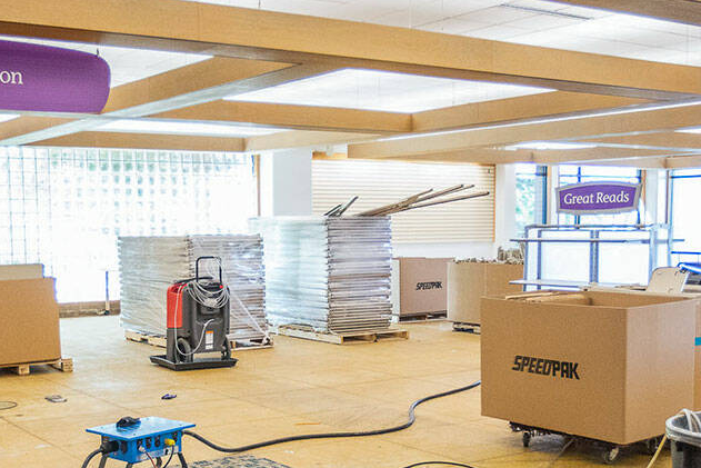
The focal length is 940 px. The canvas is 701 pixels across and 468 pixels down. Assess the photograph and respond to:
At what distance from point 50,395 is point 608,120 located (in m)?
7.98

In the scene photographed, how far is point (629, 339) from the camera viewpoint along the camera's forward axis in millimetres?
5362

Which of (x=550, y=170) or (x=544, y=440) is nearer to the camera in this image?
(x=544, y=440)

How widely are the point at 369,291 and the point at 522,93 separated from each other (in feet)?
10.6

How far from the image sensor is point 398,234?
63.7ft

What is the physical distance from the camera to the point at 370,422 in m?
7.02

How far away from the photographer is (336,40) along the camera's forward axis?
693cm

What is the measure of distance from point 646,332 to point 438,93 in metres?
7.50

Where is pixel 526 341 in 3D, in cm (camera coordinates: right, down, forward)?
(110, 68, 594)

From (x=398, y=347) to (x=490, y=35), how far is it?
14.4ft

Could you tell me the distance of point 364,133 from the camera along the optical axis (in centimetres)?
1243

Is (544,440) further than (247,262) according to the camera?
No

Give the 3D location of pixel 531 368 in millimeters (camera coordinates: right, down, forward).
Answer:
(1137, 849, 5908)

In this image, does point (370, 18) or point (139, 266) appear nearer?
point (370, 18)

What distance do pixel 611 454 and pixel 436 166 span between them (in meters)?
14.9

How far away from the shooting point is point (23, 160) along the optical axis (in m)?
15.9

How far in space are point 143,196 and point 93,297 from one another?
6.74 feet

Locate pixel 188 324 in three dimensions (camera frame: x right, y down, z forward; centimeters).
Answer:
(-169, 94, 969)

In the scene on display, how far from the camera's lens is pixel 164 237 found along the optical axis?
11419 millimetres

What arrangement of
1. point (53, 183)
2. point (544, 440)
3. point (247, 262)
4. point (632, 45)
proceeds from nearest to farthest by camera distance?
point (544, 440)
point (632, 45)
point (247, 262)
point (53, 183)

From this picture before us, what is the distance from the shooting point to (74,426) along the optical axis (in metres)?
6.84

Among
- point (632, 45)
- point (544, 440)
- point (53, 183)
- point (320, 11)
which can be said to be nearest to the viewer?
point (544, 440)

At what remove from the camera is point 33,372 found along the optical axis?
31.4ft
